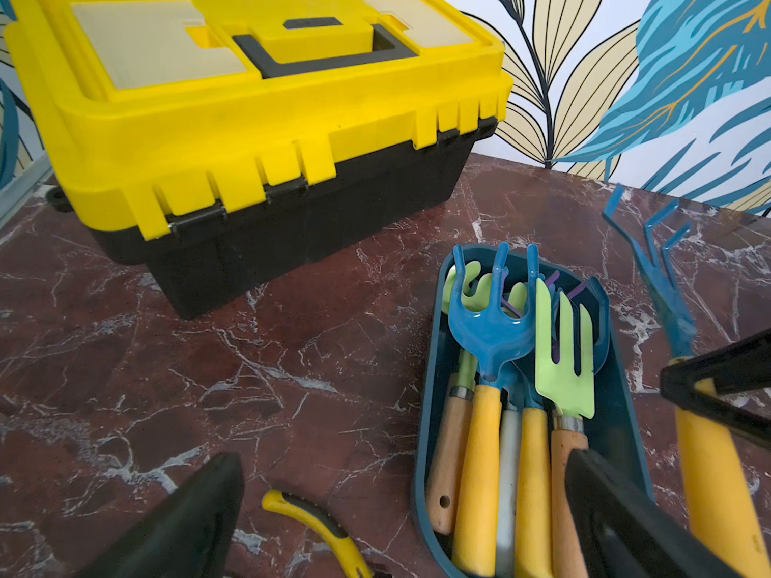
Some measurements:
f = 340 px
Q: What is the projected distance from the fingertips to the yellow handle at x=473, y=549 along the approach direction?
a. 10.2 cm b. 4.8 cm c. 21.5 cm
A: b
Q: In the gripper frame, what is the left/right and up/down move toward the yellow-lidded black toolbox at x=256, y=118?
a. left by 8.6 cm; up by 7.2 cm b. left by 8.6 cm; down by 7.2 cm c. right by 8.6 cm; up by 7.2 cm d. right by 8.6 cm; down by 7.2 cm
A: a
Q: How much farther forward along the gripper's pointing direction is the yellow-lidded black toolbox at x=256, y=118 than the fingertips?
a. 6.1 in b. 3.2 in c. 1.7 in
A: a
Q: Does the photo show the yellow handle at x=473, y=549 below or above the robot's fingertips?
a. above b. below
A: b
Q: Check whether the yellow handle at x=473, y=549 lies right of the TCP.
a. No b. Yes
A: b
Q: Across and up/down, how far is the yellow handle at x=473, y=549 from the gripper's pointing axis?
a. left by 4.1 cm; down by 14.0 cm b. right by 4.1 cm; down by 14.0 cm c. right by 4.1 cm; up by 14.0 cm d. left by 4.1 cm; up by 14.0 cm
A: b
